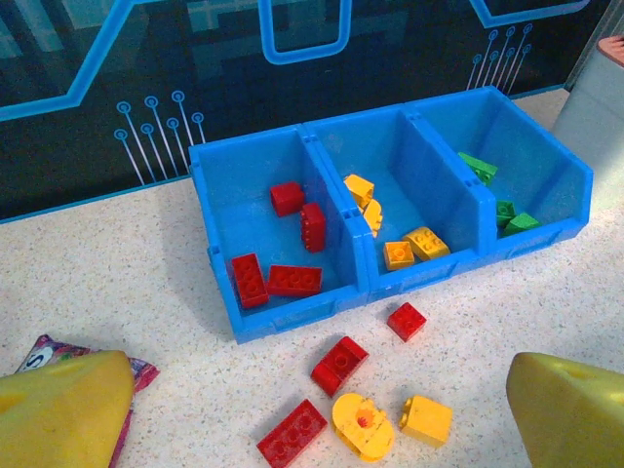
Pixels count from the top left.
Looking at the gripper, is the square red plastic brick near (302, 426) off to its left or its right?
left
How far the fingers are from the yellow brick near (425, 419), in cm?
31.9 centimeters
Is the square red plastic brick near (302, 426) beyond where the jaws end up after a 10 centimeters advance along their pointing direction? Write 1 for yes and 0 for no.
1
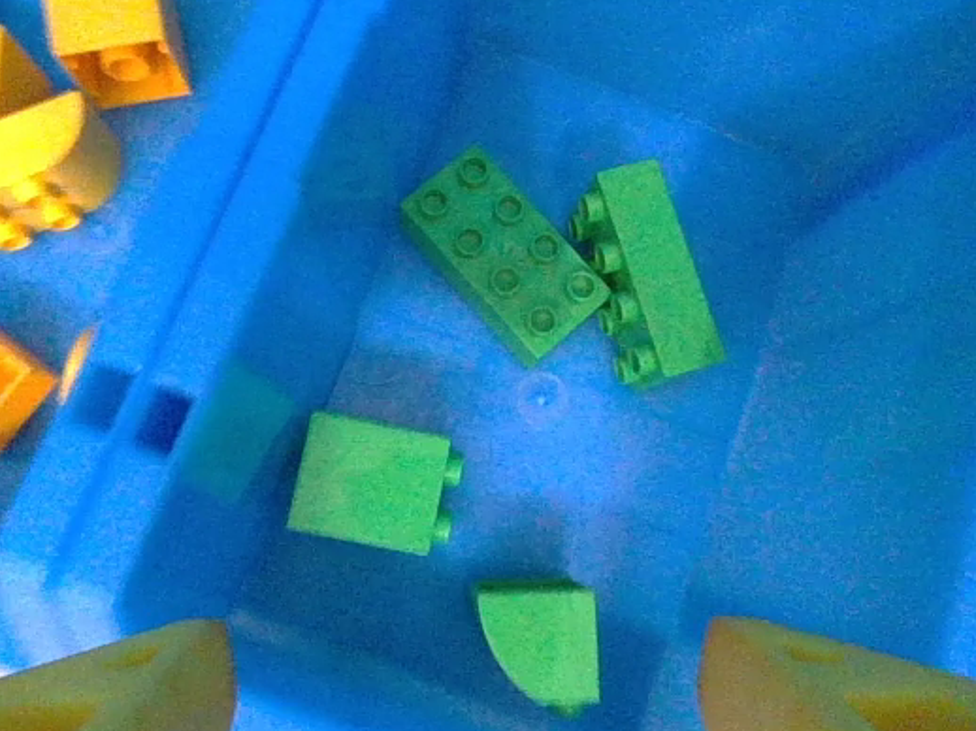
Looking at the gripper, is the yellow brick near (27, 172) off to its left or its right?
left
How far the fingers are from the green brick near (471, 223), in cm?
15.1 centimeters
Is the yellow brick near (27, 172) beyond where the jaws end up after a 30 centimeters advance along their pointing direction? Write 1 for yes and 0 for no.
0
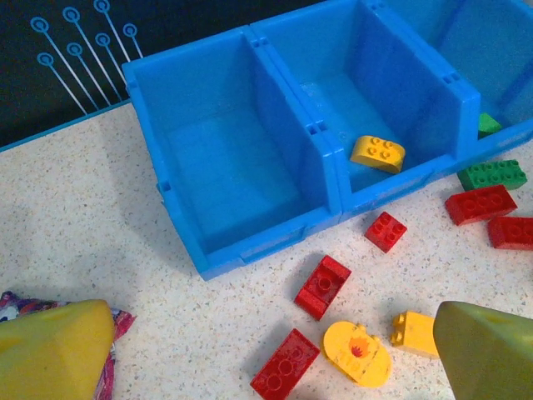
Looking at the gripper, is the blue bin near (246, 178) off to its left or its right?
left
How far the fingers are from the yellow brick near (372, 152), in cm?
34.2 centimeters
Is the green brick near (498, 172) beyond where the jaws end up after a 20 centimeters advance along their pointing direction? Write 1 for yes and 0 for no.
1
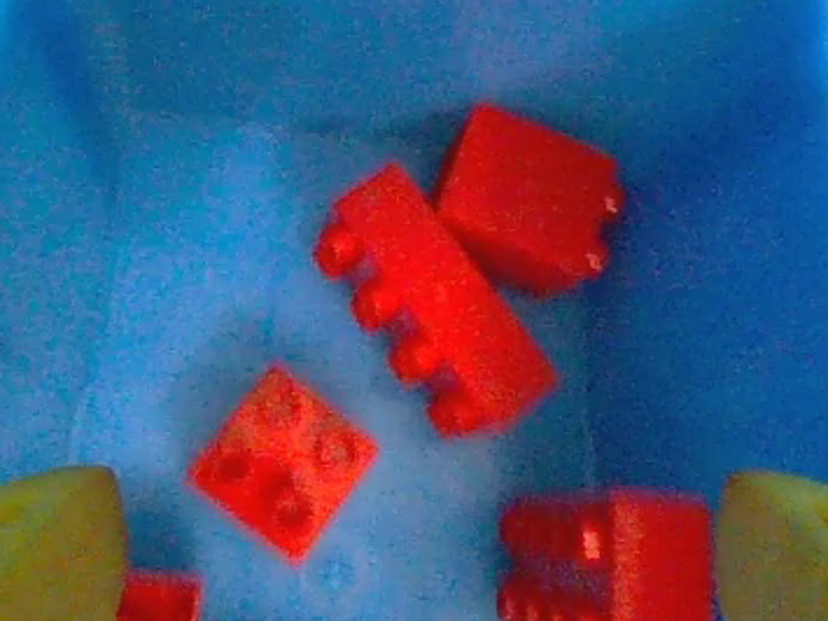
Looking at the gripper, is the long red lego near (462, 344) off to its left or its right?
right
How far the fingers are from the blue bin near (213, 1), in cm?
12.9 centimeters
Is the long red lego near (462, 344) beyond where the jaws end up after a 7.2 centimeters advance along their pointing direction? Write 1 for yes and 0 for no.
1
